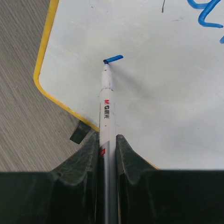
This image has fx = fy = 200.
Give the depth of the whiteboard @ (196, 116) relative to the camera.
about 169 mm
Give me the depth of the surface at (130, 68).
about 161 mm
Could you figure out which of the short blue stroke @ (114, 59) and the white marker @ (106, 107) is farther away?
the short blue stroke
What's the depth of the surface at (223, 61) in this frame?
about 131 mm
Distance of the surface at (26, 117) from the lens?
about 245 mm
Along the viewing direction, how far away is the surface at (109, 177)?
about 100 mm
